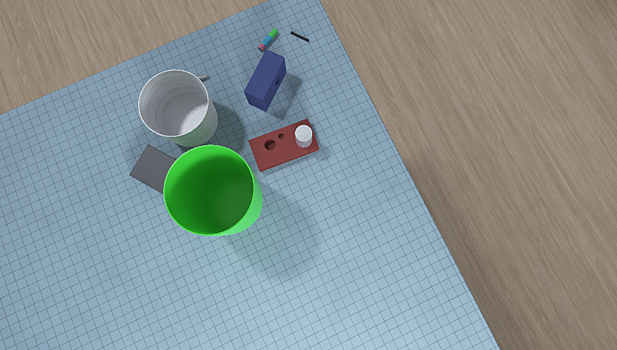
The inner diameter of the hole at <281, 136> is 0.9 cm.
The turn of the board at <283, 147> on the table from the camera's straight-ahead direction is 69°.
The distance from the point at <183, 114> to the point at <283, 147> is 17.5 cm.
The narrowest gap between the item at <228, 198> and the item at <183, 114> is 4.7 cm.
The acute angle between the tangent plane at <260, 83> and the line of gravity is 90°.
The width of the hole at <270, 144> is 1.8 cm.
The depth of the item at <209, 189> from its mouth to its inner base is 15.0 cm.
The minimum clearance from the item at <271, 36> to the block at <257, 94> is 2.5 cm.
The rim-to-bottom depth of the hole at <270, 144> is 1.2 cm.
